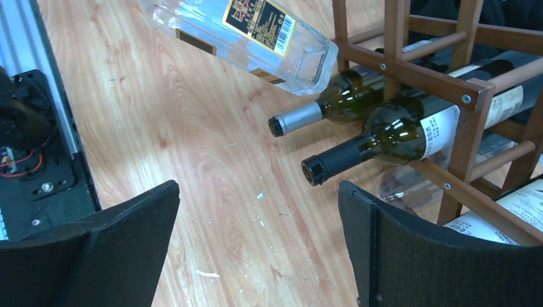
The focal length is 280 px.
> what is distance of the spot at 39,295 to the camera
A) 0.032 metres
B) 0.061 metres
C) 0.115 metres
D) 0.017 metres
B)
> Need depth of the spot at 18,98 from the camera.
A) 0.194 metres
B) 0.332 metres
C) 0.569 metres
B)
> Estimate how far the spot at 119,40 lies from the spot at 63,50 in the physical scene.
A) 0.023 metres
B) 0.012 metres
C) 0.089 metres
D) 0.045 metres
C)
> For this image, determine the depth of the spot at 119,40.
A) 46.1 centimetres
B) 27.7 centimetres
A)
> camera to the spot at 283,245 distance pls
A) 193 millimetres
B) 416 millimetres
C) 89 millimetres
B)
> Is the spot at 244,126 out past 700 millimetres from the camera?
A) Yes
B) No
B)
